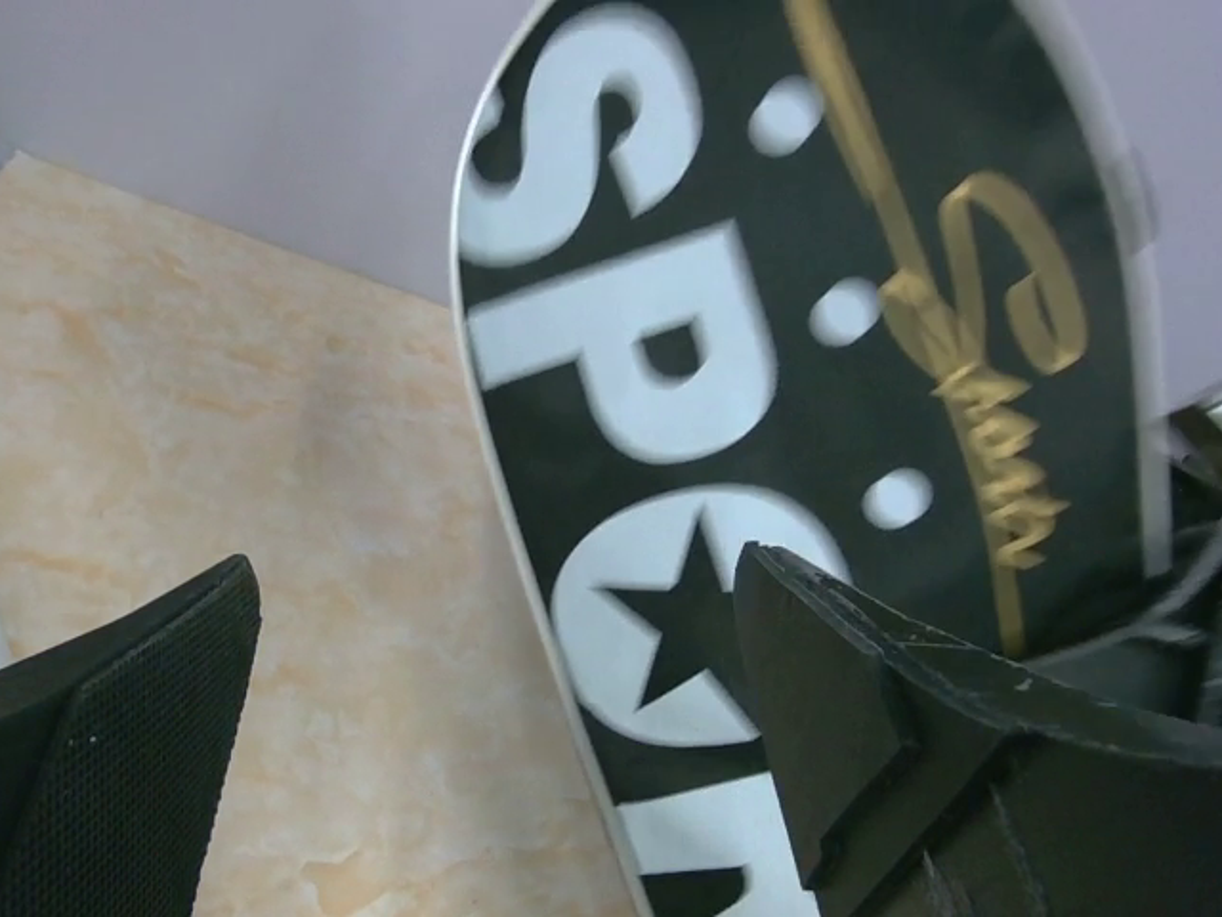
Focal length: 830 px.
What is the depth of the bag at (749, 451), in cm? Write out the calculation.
Physical size ≈ 22.7 cm
Opposite edges: (494, 473), (1156, 416)
Size in the image = √((1156 − 494)² + (473 − 416)²) = 664 px
Distance from the camera = focal length × physical size / size in the image = 830 × 22.7 / 664 = 28.4 cm
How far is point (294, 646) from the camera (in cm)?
46.1
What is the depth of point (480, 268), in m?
0.321
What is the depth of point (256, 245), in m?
0.654
